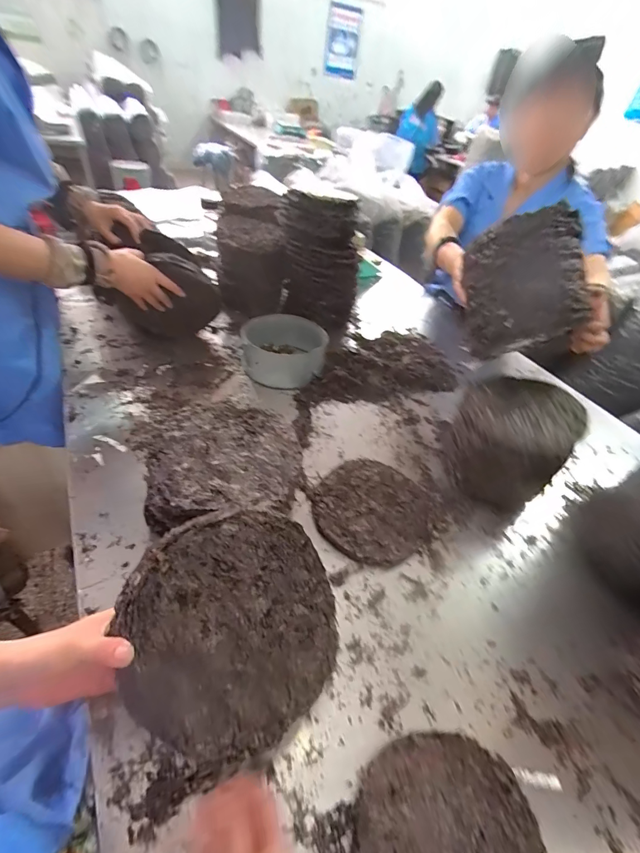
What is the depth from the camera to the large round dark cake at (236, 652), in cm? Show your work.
Edges: (225, 510), (225, 763)
Physical size across the view ≈ 23.3 cm
Size in pixels = 763 - 510 = 253 px
Focal length ≈ 380 px
Distance from the camera = focal length · physical size / size in pixels = 380 · 23.3 / 253 = 35.0 cm
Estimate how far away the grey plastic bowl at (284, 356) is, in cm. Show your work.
Edges: (240, 346), (327, 346)
Physical size across the view ≈ 20.3 cm
Size in pixels = 327 - 240 = 87 px
Distance from the camera = focal length · physical size / size in pixels = 380 · 20.3 / 87 = 88.7 cm
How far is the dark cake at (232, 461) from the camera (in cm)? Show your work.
Edges: (145, 467), (302, 467)
Physical size across the view ≈ 21.3 cm
Size in pixels = 302 - 145 = 157 px
Distance from the camera = focal length · physical size / size in pixels = 380 · 21.3 / 157 = 51.6 cm
